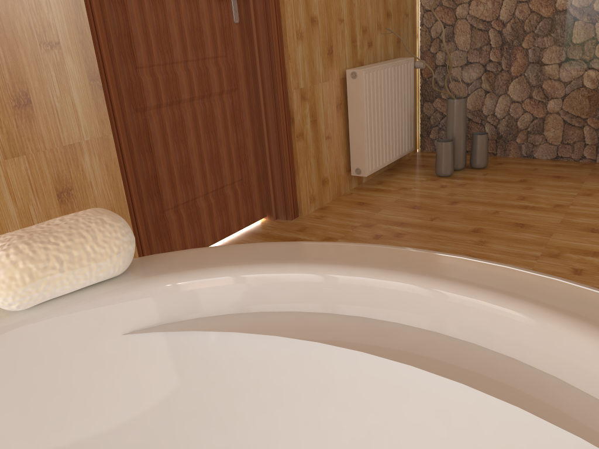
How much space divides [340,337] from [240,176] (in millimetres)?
2058

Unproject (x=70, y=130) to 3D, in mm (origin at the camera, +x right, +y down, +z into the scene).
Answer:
(-716, -293, 1621)

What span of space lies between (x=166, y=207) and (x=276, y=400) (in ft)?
5.50

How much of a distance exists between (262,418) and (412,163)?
3.12 meters

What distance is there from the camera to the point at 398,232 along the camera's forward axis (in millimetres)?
2440

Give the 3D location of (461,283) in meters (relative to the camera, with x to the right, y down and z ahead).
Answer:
(0.16, 0.06, 0.51)

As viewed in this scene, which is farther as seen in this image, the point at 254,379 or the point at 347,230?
the point at 347,230

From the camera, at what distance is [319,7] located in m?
2.60

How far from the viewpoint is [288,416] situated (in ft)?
2.05

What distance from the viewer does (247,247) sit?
638 mm

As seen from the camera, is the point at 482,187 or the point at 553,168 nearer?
the point at 482,187

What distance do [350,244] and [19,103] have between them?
1276 mm

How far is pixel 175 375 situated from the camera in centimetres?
61

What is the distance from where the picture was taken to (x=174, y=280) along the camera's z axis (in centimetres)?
58

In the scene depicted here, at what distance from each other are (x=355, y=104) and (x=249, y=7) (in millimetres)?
813

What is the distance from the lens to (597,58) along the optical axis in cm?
301

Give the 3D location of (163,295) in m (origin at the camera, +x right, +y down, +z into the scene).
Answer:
(-0.15, 0.08, 0.58)

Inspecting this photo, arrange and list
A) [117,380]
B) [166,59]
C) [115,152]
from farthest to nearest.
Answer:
[166,59]
[115,152]
[117,380]

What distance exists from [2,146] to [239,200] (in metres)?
1.22

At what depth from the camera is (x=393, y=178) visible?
129 inches

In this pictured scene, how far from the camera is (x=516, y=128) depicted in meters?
3.39

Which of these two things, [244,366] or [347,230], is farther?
[347,230]

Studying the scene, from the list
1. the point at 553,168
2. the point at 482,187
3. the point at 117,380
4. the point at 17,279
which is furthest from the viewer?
the point at 553,168
